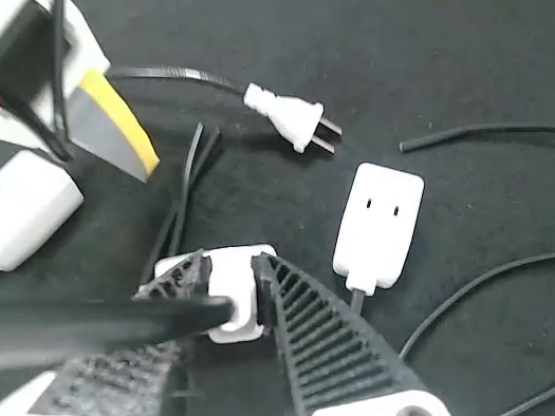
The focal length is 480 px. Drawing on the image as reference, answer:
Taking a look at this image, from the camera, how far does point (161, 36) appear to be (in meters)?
0.284

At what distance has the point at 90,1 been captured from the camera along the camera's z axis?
0.300 metres

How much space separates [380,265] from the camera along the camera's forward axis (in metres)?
0.195

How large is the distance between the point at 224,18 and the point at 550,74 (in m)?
0.189

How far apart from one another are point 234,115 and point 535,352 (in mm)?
175

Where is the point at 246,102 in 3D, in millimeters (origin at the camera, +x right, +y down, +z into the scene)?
(-15, -52, 237)

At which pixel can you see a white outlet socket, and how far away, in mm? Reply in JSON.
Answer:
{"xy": [380, 222], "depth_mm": 202}

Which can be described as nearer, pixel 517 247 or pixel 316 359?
pixel 316 359

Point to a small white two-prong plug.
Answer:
(239,299)

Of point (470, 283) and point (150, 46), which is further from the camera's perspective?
point (150, 46)

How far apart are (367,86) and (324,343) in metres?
0.197

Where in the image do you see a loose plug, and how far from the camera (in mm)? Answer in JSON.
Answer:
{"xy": [290, 117], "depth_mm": 235}

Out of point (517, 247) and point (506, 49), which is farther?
point (506, 49)

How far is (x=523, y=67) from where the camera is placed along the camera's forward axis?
0.271m

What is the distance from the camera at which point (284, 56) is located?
27.6 centimetres

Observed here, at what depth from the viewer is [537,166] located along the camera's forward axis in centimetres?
23.9

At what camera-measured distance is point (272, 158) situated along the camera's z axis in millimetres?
241

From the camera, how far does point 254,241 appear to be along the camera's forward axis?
218mm

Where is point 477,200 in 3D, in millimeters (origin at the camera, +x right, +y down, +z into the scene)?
(94, -4, 229)

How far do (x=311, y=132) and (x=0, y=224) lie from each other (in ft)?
0.469
